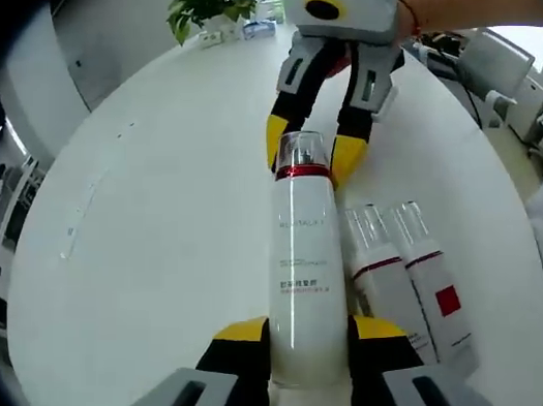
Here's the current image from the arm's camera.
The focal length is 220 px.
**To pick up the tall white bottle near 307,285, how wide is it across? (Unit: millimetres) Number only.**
37

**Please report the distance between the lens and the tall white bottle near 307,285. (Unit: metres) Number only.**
0.101

